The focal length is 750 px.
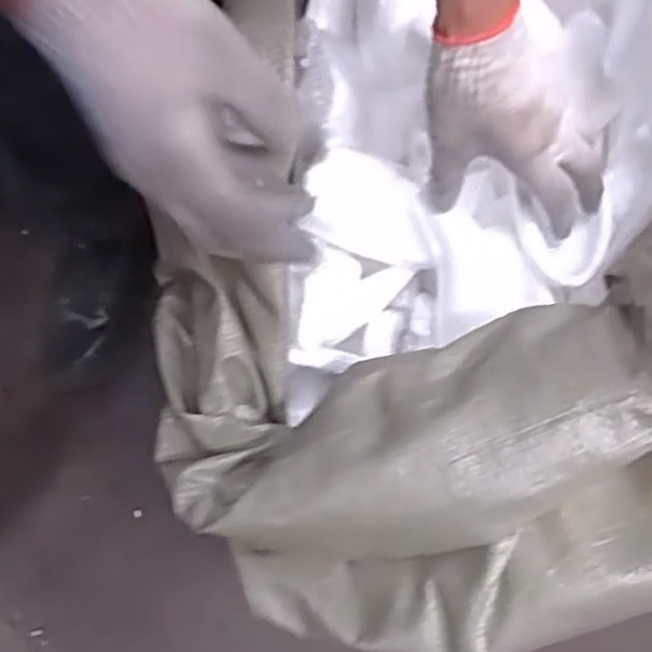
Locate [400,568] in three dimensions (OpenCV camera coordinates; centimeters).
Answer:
(5.0, 15.9, 47.7)

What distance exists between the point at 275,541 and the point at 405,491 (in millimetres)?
94

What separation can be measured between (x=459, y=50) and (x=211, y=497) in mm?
323

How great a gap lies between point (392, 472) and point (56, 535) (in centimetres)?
65.0

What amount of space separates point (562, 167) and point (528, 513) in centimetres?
26.0

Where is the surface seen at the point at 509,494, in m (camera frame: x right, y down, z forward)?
(0.107, 0.097, 0.415)

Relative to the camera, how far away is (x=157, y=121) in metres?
0.37

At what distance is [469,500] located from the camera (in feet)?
1.38

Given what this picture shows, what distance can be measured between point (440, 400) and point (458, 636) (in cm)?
14.5

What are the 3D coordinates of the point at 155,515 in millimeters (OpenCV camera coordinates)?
(-201, 238, 954)

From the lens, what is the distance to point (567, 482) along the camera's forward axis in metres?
0.41

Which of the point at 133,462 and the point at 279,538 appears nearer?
the point at 279,538

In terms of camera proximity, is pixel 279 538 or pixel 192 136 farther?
pixel 279 538

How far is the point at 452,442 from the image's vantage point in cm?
42.6

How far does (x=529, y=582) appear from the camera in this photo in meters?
0.42

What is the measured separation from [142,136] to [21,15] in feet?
0.22

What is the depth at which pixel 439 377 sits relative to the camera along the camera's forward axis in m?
0.47

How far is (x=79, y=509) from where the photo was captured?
95.6 centimetres

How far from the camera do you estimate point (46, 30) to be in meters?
0.37

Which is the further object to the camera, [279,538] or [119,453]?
[119,453]

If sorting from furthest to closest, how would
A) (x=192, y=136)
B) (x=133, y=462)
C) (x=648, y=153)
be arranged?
(x=133, y=462) → (x=648, y=153) → (x=192, y=136)

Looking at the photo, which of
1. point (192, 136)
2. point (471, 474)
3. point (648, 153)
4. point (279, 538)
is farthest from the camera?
point (648, 153)

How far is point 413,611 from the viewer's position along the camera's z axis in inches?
18.33
